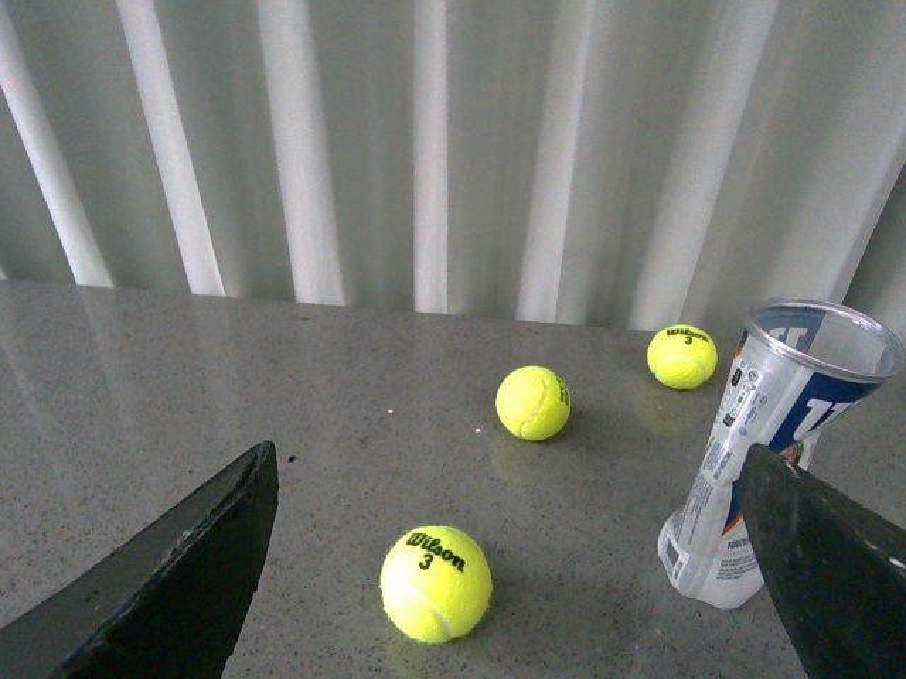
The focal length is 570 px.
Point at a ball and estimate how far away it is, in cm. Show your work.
Position in the image: (436, 583)
Edges: (436, 525), (436, 644)
Apparent span = 644 − 525 = 119 px
Actual span ≈ 6.7 cm
Distance from the camera = focal length × actual span / apparent span = 570 × 6.7 / 119 = 32.1 cm
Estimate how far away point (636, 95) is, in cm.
57.8
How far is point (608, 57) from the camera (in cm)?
54.5
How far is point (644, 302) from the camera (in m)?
0.703
